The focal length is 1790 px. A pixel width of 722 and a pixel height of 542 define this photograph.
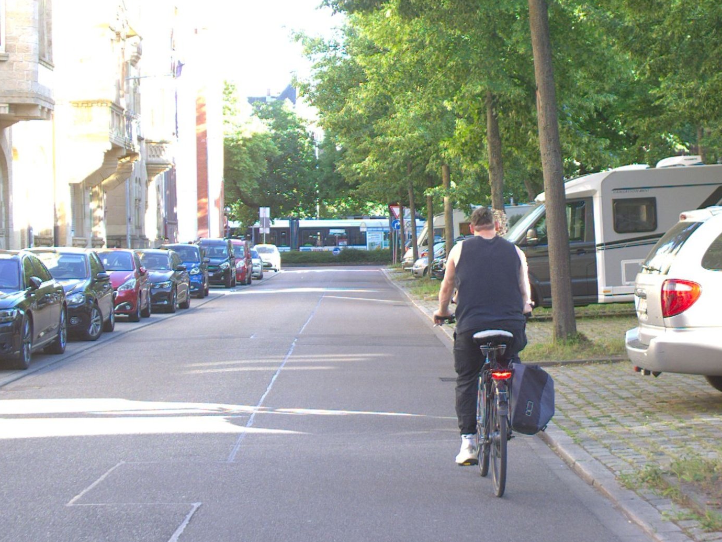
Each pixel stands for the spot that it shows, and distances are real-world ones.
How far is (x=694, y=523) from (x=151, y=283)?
1064 inches

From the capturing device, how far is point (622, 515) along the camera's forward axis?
10.0m

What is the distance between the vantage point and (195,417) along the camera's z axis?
15.1 meters

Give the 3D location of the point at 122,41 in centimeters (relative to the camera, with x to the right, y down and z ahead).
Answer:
(-645, -615, 4845)

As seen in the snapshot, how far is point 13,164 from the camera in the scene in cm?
3997

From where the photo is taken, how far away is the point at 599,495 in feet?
35.4

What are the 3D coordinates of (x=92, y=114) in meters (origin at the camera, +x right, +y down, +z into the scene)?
(-7.26, -4.20, 48.47)

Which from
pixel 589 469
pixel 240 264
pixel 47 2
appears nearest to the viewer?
pixel 589 469

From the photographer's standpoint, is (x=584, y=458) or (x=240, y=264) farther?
(x=240, y=264)

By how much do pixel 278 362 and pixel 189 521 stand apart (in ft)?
41.1

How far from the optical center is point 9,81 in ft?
122

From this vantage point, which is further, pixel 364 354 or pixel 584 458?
pixel 364 354

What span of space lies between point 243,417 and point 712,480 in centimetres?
576

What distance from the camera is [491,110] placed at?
37.0m

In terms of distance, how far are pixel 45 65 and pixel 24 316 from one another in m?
16.2

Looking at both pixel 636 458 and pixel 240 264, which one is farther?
pixel 240 264

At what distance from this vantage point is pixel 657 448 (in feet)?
41.7

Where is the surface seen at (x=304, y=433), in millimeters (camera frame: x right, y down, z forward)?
(-435, 1250, 13898)

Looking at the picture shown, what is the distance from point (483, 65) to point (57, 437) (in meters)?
22.6

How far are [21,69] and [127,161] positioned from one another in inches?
569

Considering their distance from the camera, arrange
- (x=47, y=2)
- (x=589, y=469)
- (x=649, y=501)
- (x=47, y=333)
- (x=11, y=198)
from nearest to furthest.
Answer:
(x=649, y=501) < (x=589, y=469) < (x=47, y=333) < (x=47, y=2) < (x=11, y=198)

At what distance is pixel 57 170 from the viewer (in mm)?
47010

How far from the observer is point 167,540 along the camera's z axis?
8.77 meters
